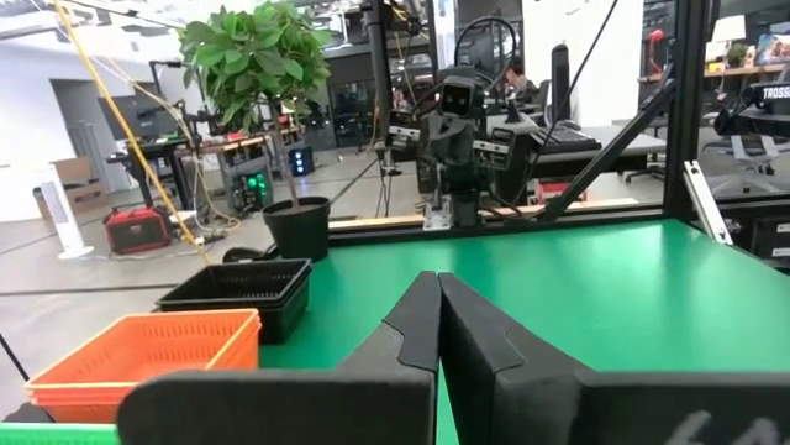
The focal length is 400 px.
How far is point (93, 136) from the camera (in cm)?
456.5
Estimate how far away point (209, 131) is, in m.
4.02
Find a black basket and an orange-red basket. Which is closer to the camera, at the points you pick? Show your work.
Black basket: at (262, 284), depth ≈ 54.5 cm
Orange-red basket: at (152, 345), depth ≈ 41.8 cm
Depths: 41.8 < 54.5
Answer: orange-red basket
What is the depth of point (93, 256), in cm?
366.4
